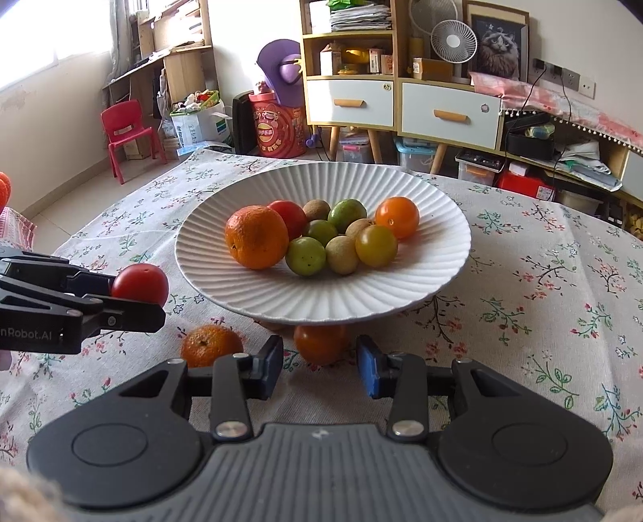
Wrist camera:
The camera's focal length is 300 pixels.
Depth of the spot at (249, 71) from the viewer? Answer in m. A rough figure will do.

1.39 m.

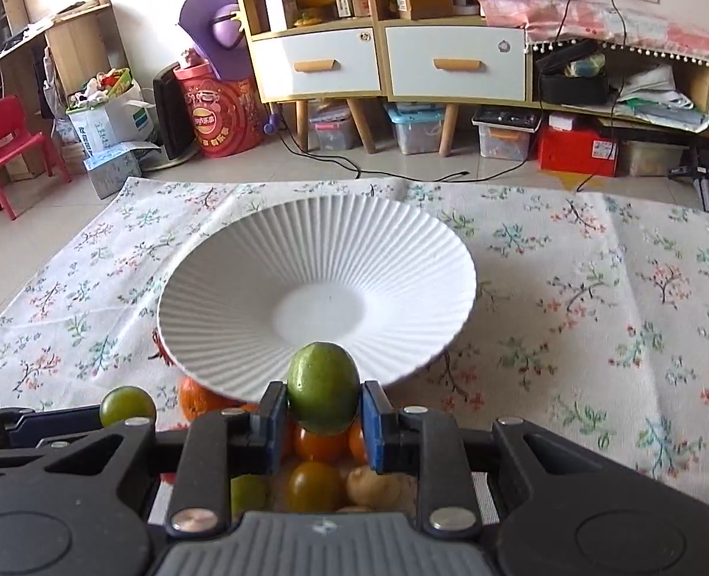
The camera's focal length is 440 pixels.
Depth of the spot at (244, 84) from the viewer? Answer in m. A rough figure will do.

1.31 m.

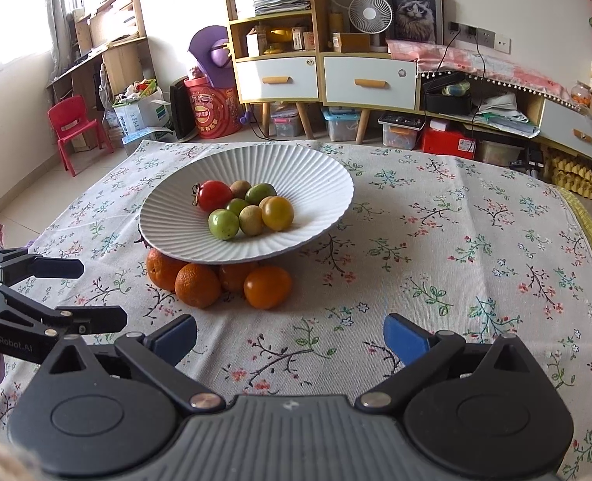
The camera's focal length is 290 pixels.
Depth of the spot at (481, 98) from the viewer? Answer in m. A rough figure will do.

0.87 m.

